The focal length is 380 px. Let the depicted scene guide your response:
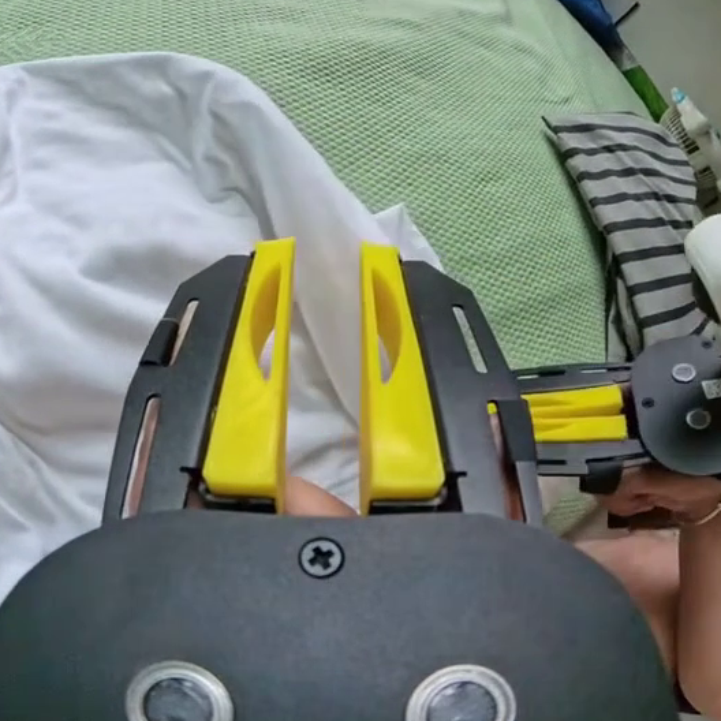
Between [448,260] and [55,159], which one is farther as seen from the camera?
[448,260]

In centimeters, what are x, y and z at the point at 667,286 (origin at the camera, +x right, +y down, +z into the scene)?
(36.8, -6.5, 37.0)

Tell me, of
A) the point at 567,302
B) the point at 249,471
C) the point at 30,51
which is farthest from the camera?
the point at 567,302

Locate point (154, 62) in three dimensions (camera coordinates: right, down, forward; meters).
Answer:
(-0.144, -0.200, 0.183)

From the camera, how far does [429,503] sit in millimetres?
72

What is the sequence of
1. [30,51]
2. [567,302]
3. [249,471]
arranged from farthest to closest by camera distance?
[567,302], [30,51], [249,471]

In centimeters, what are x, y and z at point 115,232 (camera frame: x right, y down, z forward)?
(-14.5, -6.9, 18.6)

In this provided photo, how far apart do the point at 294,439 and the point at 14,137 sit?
26.4cm

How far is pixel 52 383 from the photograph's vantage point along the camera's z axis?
0.160 metres

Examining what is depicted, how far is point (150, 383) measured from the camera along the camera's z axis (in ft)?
0.251

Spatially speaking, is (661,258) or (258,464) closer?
(258,464)

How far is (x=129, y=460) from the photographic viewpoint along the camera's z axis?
67mm

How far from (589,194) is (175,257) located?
45.1 centimetres

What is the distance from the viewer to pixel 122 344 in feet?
0.603

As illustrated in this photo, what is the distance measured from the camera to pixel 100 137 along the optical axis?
7.22 inches

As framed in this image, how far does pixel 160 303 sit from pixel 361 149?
21.6cm

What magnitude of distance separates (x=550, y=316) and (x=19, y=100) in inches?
19.40

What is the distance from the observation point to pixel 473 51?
1.349ft

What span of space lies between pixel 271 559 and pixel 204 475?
2.3cm

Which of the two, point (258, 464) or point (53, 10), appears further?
point (53, 10)

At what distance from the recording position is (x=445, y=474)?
73 mm

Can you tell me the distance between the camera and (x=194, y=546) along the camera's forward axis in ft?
0.176

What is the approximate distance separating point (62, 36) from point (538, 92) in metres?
0.629
